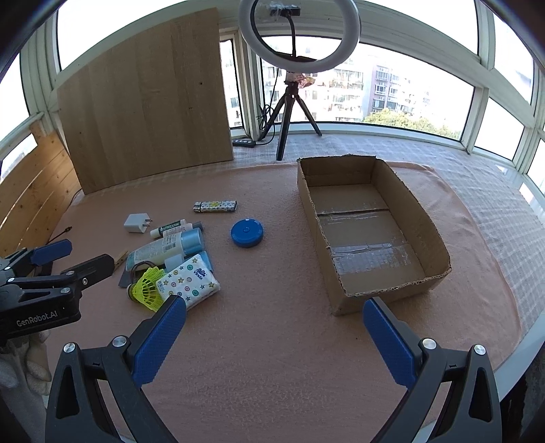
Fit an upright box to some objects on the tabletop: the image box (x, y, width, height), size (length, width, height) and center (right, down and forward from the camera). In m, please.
- cardboard box: [298, 155, 153, 160]; [0.269, 0.187, 0.066]; [0.142, -0.006, 0.295] m

